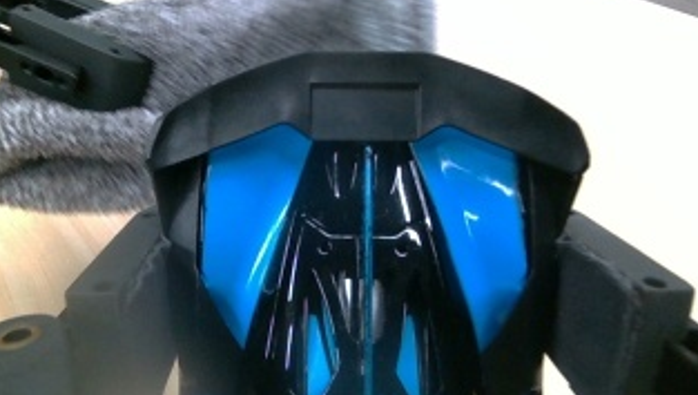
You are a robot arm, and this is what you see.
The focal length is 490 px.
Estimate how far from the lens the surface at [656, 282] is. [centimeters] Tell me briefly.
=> The depth of the surface at [656, 282] is 7 cm.
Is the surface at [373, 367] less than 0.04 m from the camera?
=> Nope.
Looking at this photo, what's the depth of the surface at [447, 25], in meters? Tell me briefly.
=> The surface at [447, 25] lies at roughly 0.36 m from the camera.
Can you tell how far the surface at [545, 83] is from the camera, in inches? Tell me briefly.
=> The z-distance from the camera to the surface at [545, 83] is 13 in.
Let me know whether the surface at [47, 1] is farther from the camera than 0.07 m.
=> Yep.
